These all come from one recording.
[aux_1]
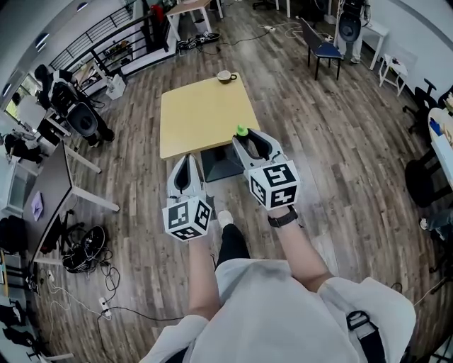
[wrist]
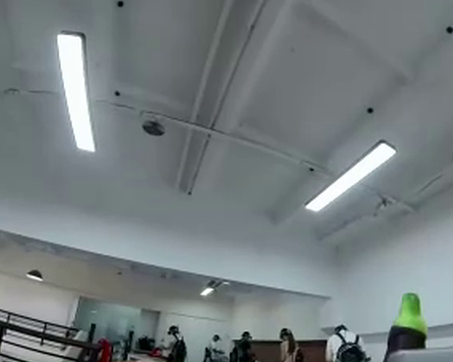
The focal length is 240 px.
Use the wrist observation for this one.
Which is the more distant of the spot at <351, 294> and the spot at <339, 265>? The spot at <339, 265>.
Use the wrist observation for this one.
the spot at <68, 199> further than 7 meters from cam No.
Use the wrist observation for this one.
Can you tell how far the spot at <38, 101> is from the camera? 3.03 meters.
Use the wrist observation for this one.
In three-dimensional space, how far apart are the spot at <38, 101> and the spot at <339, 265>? 5.51 meters.
